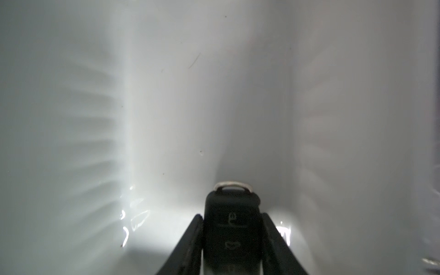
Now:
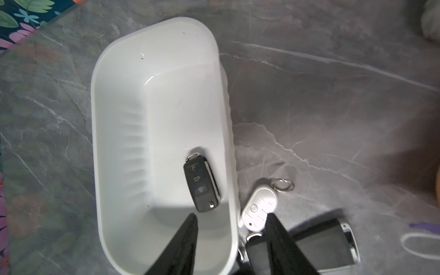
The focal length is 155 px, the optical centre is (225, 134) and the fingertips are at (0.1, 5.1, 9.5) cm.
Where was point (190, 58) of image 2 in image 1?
out of view
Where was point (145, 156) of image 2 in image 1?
[118, 157]
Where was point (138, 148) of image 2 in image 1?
[105, 142]
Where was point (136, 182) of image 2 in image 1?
[99, 207]
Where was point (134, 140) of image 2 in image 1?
[98, 124]
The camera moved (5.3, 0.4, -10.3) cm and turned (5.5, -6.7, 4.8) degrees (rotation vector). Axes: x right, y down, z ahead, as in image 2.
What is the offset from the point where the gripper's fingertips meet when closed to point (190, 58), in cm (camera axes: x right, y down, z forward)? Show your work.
Match in image 1: out of view, so can't triangulate
Depth by eye ≈ 21.0 cm
Right of the camera ≈ -4.8 cm
Down from the camera ≈ -9.6 cm
Offset = (right, down, depth) - fingertips = (-4.8, -9.6, 21.0) - (0.1, 5.1, 9.5) = (-4.9, -14.7, 11.5) cm
Between the fingers? no
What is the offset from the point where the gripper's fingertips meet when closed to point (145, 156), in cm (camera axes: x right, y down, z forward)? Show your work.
Match in image 1: (118, 157)
Lens distortion: small
Corrected for the turn = (118, 157) rotated by (-5.5, 6.7, -4.8) degrees = (144, 178)
Disparity in y = 178 - 156 = 22 px
Pixels from centre = 178 - 134 = 44 px
Depth = (focal length · move down - pixels from centre · move ahead) / disparity = (155 · 0.4 - 44 · (-10.3)) / 22 = (62 - (-453.2)) / 22 = 515.2 / 22 = 23.4 cm
Right of the camera ≈ -12.2 cm
Down from the camera ≈ 3.2 cm
Offset = (right, down, depth) - fingertips = (-12.2, 3.2, 23.4) - (0.1, 5.1, 9.5) = (-12.3, -1.9, 13.9) cm
Between the fingers? no
